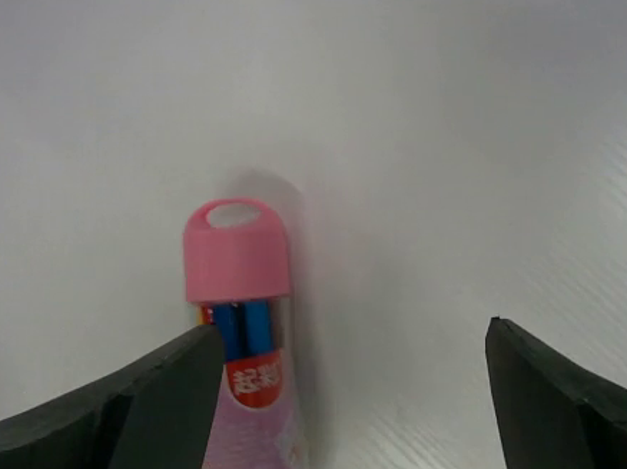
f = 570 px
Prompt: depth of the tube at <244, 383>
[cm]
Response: 21.4 centimetres

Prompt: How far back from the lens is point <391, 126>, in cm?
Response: 23.6 centimetres

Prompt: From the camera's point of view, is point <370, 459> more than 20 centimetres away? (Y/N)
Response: Y

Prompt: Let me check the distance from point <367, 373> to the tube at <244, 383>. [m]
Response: 0.055 metres

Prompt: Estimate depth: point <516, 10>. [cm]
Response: 21.8 centimetres

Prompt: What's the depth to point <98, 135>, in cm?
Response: 29.1 centimetres

